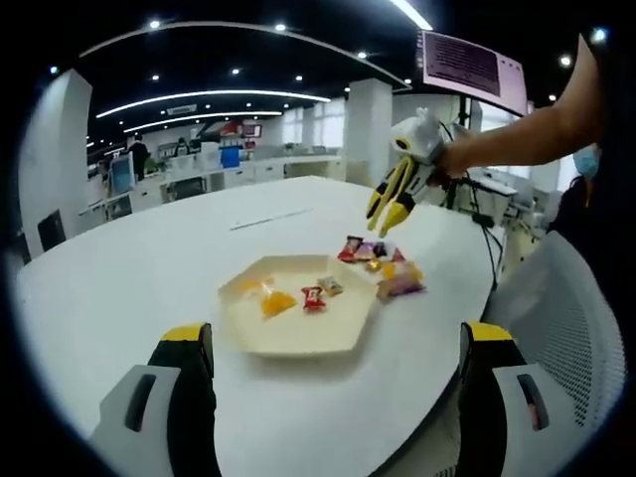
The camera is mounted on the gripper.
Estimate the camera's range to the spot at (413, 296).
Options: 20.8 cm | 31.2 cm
31.2 cm
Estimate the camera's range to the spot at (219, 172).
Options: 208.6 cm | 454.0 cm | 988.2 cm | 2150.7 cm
208.6 cm
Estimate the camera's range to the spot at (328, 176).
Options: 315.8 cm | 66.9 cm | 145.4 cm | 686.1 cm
315.8 cm
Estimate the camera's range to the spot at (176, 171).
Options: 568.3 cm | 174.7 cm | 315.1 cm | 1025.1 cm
174.7 cm
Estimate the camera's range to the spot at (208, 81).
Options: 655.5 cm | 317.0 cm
317.0 cm
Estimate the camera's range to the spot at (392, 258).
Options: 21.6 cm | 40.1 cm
40.1 cm
